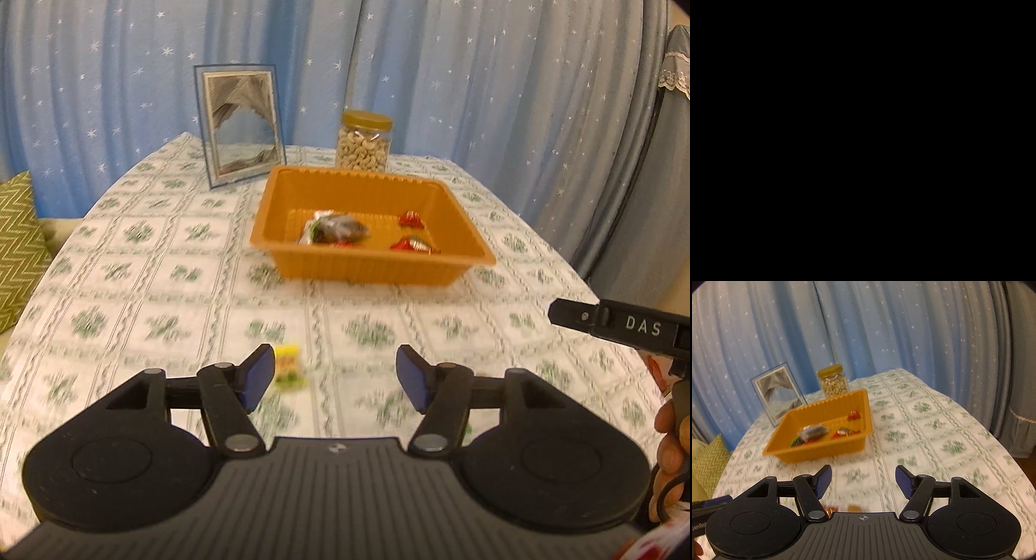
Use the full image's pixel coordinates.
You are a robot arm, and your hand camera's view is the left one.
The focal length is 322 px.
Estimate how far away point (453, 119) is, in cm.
79.7
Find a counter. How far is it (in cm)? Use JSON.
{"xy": [181, 276], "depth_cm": 34.4}
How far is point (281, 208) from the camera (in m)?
0.438
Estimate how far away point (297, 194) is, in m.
0.474
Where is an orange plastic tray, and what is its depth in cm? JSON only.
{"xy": [371, 269], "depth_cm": 34.9}
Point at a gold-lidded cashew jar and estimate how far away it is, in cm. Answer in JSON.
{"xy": [365, 142], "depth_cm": 53.0}
